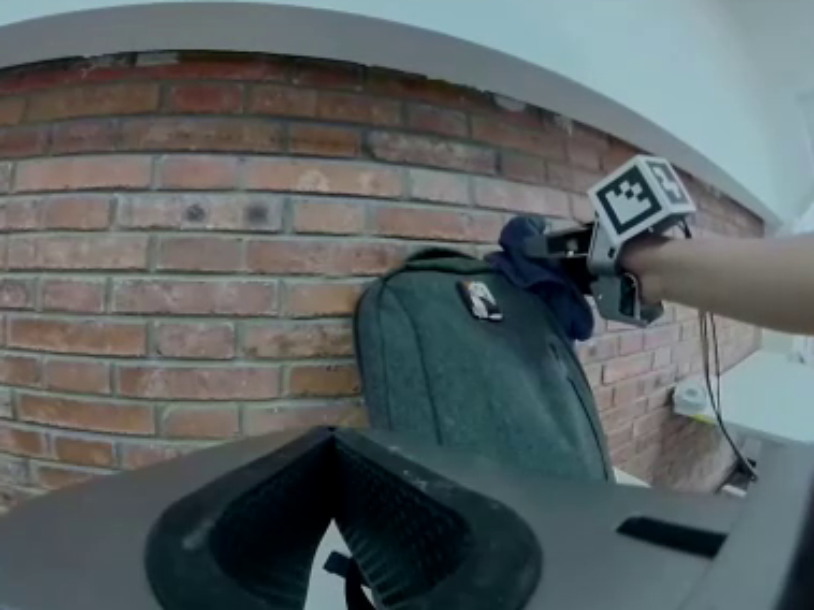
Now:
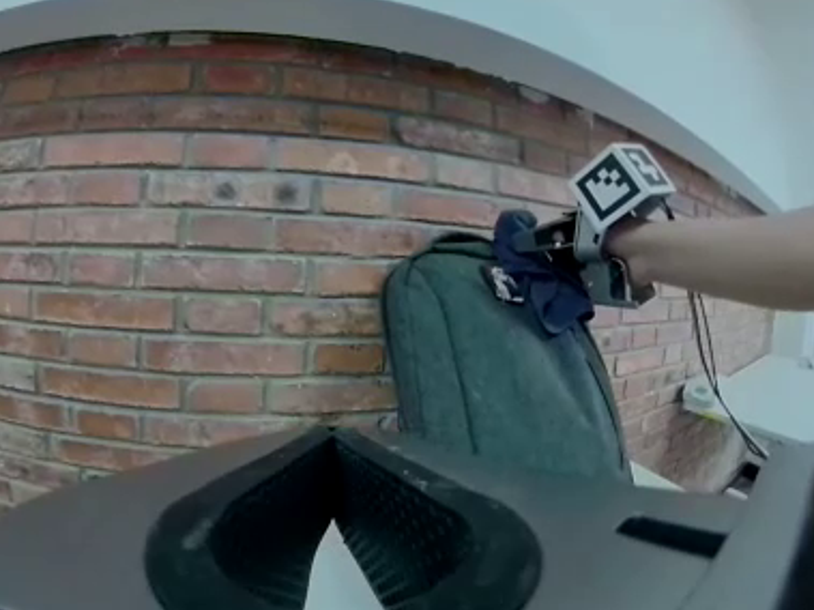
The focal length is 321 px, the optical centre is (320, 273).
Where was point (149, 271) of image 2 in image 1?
[120, 296]
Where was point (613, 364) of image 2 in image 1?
[599, 373]
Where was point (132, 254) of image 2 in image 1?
[102, 279]
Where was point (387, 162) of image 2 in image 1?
[360, 178]
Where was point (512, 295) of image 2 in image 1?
[489, 312]
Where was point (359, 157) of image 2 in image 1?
[331, 174]
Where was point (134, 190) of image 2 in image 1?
[103, 213]
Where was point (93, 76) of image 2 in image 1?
[63, 98]
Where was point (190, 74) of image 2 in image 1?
[158, 94]
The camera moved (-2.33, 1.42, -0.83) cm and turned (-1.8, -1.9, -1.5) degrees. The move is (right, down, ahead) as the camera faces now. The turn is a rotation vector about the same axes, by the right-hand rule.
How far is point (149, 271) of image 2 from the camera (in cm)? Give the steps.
Match in image 1: (120, 296)
Lens distortion: too large to triangulate
Depth ≈ 41.8 cm
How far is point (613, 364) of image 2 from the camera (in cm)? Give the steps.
Match in image 1: (599, 373)
Lens distortion: too large to triangulate
Depth ≈ 53.9 cm
